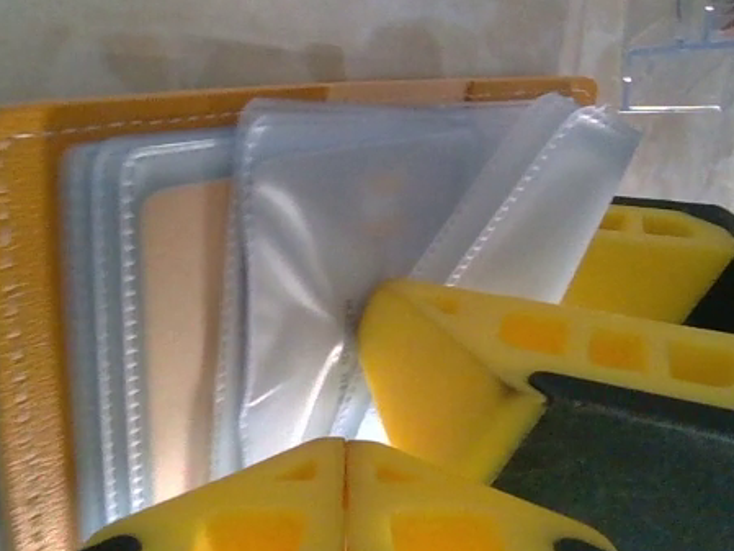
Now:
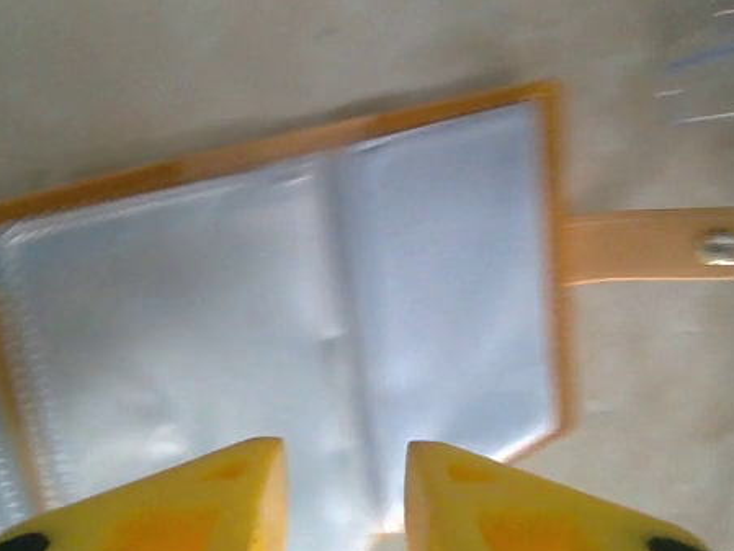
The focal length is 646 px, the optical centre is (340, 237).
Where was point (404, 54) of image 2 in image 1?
out of view
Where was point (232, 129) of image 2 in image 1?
[286, 25]
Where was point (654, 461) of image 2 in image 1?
hidden
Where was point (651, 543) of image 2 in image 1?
on the gripper
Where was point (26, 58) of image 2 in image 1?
out of view
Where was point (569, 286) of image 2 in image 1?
hidden
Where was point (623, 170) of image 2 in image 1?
hidden
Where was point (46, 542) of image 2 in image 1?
on the gripper
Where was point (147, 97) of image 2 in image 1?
out of view
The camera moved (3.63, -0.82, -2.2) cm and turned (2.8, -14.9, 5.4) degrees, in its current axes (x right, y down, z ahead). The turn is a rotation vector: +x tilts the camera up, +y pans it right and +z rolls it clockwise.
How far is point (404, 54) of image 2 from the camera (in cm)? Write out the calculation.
Same point in image 1: out of view, so can't triangulate
Estimated depth ≈ 14.5 cm
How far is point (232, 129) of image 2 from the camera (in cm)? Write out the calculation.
Same point in image 1: (286, 25)
Lens distortion: small
Without the rotation = (286, 25) rotated by (-2.8, 14.9, -5.4) degrees = (436, 56)
Disparity in x = 436 - 232 = 204 px
Pixels from centre = 436 - 340 = 96 px
Depth = (focal length × move right - pixels from centre × move ahead) / disparity = (646 × 3.63 - 96 × (-2.2)) / 204 = (2344.98 - (-211.2)) / 204 = 2556.18 / 204 = 12.5 cm
